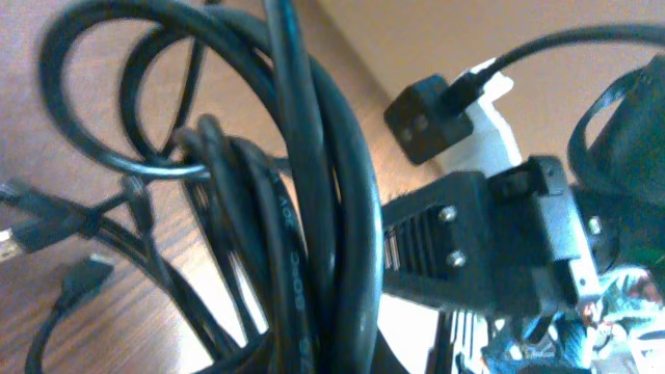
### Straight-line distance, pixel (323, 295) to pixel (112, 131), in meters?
0.29 meters

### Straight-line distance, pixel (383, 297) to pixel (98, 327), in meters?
0.31 meters

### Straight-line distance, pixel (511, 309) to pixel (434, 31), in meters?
0.69 meters

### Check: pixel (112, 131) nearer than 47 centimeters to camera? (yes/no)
yes

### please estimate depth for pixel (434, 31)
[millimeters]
699 millimeters

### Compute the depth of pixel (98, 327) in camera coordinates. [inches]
8 inches

